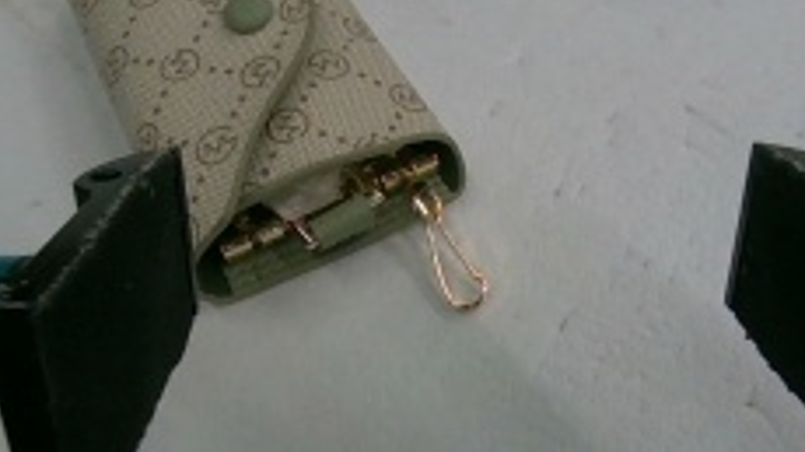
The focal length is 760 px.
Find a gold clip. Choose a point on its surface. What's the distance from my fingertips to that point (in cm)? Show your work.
Where the fingertips would meet: at (461, 278), depth: about 11.2 cm
Gold clip: at (425, 197), depth: about 16.2 cm
Ahead = object depth - fingertip depth = 16.2 - 11.2 = 5.0 cm
Right of the fingertips: about -0.4 cm
Down from the fingertips: about -1.4 cm
Straight-line distance = sqrt(ahead^2 + right^2 + down^2) = sqrt(5.0^2 + (-0.4)^2 + (-1.4)^2) = 5.2 cm
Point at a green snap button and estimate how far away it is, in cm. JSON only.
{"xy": [250, 8], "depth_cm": 15.4}
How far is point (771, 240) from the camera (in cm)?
10.0
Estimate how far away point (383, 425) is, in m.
0.141
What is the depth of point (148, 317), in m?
0.093
